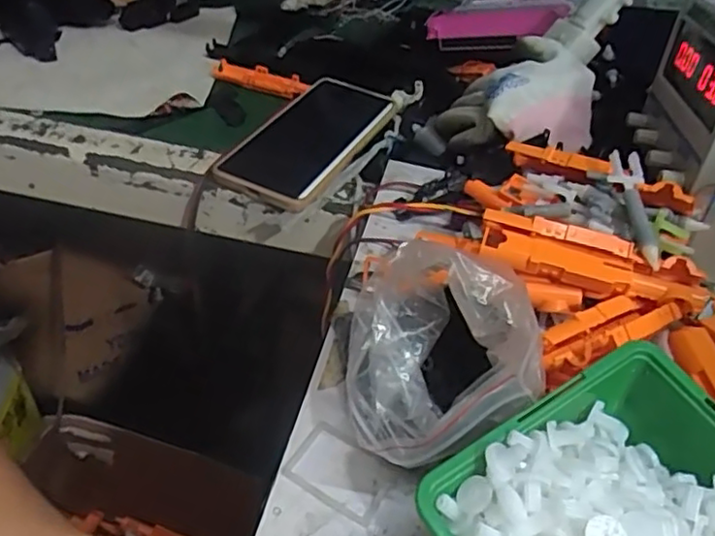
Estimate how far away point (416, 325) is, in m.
0.259
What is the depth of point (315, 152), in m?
0.519
